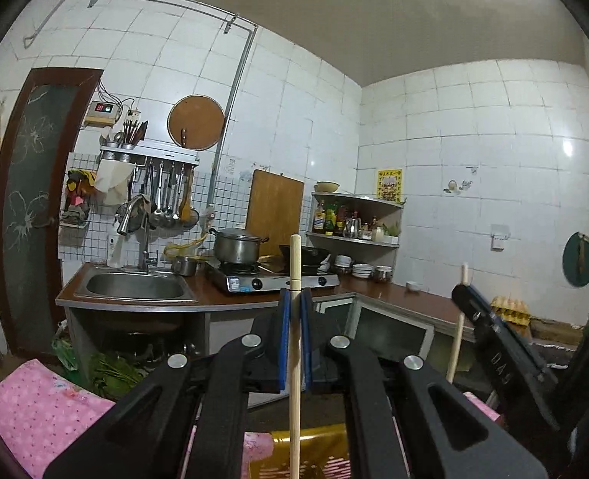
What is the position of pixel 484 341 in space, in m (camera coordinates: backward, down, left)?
(-0.087, 0.055, -0.101)

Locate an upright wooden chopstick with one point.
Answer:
[294, 361]

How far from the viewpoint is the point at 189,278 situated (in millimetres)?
1156

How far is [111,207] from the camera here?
3.319 feet

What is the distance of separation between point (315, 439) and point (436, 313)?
1173 mm

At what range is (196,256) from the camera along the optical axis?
131.6cm

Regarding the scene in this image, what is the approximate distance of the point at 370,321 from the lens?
131.3 cm

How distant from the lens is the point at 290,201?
1.718 metres

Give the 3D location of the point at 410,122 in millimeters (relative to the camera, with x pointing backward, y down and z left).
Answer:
(-1724, -1023, -1019)

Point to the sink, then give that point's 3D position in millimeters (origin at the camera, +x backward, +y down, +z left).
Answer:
[135,286], at (-852, 207, 692)

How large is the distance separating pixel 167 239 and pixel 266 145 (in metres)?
0.917

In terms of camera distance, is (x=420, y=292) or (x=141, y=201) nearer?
(x=141, y=201)

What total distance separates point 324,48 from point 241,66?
2.797 ft

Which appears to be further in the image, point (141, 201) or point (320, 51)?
point (320, 51)

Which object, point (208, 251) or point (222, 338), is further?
point (208, 251)

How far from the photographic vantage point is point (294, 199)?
1.744 meters

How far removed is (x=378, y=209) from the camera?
1.849m

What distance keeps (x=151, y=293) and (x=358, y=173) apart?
6.550 feet

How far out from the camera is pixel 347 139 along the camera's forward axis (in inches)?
81.45
